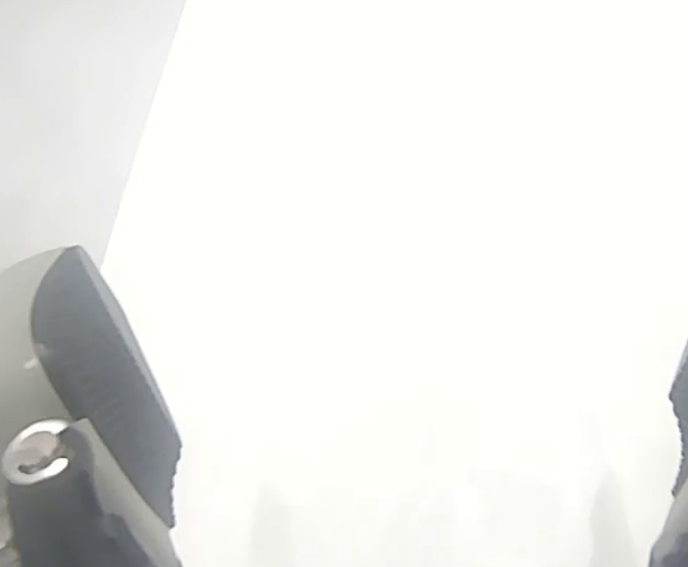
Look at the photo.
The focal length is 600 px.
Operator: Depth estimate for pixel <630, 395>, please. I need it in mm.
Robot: 205 millimeters.
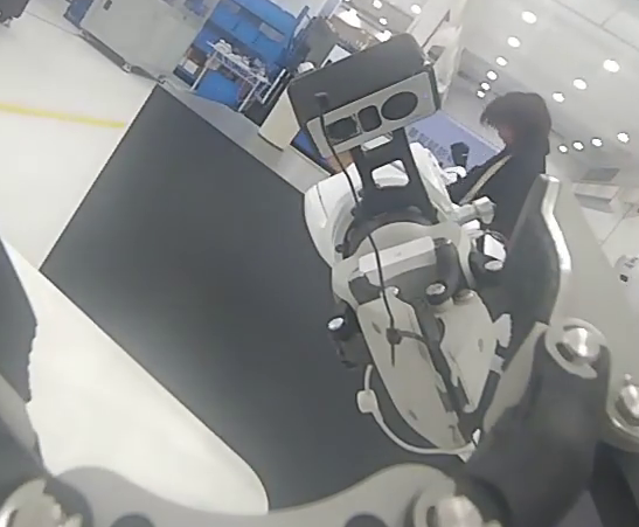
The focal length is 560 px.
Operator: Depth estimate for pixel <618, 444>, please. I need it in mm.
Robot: 89 millimeters.
